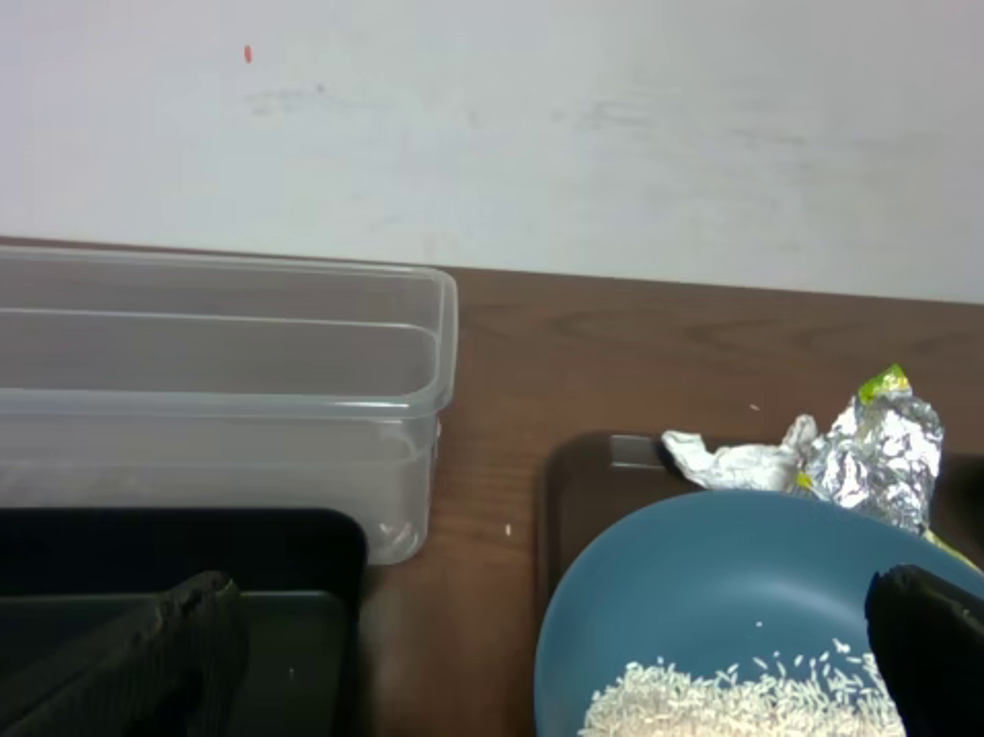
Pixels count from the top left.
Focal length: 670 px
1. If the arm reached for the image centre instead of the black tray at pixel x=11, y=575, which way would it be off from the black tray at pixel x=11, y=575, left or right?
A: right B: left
A
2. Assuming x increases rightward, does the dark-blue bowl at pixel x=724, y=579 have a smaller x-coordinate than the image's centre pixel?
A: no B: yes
A
